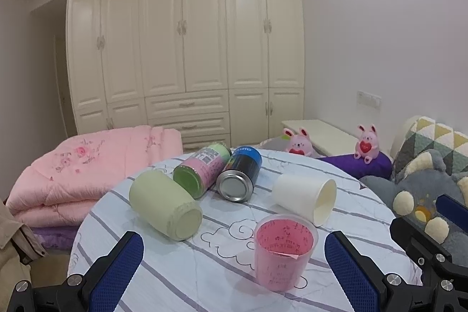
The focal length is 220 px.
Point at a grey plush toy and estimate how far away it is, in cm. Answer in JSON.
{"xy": [416, 188], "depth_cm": 58.8}
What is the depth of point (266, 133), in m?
2.243
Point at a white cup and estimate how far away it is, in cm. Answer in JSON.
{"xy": [309, 196], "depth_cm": 29.0}
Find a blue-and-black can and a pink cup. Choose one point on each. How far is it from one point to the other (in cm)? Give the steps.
Blue-and-black can: at (236, 180), depth ≈ 36.1 cm
Pink cup: at (286, 240), depth ≈ 24.1 cm
Offset across the image ≈ 8.5 cm
Depth offset = 36.1 − 24.1 = 12.0 cm
Straight-line distance = √(offset across the image² + depth offset²) = √(8.5² + 12.0²) = 14.7 cm
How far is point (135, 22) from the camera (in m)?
1.528
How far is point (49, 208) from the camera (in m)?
0.727
